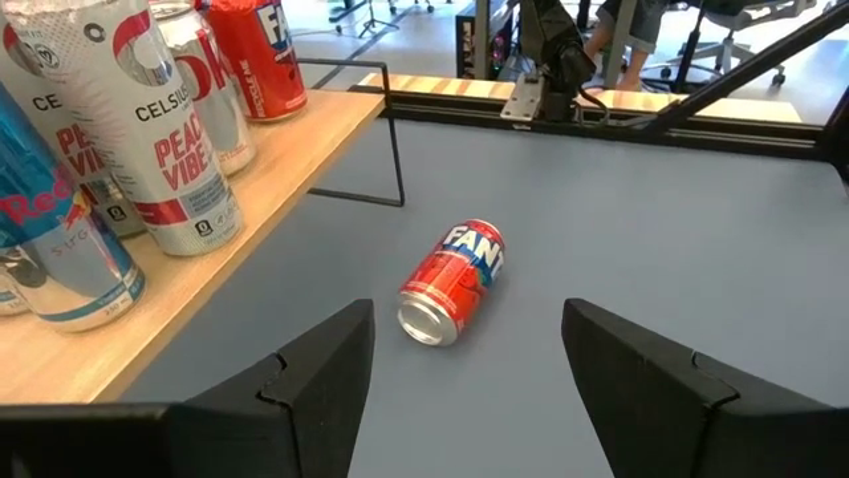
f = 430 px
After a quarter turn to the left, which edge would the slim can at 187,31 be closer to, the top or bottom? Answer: bottom
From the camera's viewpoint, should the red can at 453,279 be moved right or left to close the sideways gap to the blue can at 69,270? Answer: left
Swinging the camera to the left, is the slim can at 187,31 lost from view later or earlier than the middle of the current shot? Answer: later
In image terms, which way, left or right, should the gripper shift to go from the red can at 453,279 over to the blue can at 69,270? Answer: left
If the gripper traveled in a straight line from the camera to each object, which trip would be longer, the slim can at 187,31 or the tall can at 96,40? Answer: the slim can
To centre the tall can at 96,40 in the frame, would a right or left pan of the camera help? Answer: left
